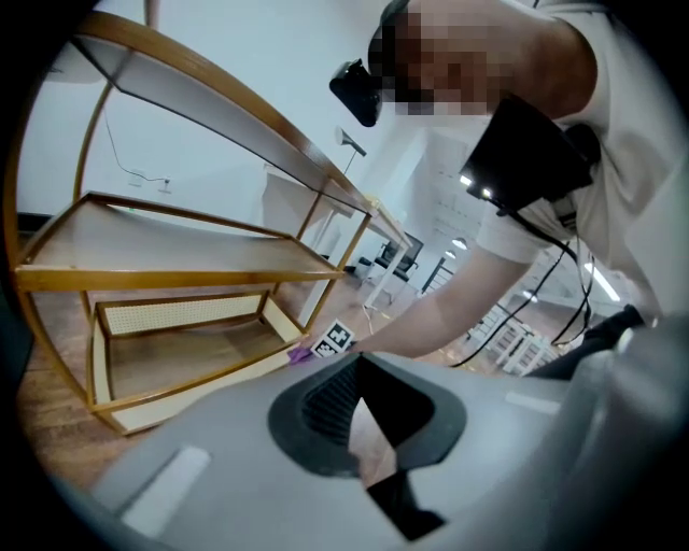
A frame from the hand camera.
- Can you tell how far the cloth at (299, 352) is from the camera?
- Estimated at 403 mm.
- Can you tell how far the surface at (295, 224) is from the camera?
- Estimated at 1388 mm.
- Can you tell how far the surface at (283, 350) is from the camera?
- Estimated at 469 mm.
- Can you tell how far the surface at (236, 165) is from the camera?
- Estimated at 771 mm.
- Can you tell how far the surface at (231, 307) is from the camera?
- Estimated at 555 mm.
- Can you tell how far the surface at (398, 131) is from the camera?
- Estimated at 1598 mm.
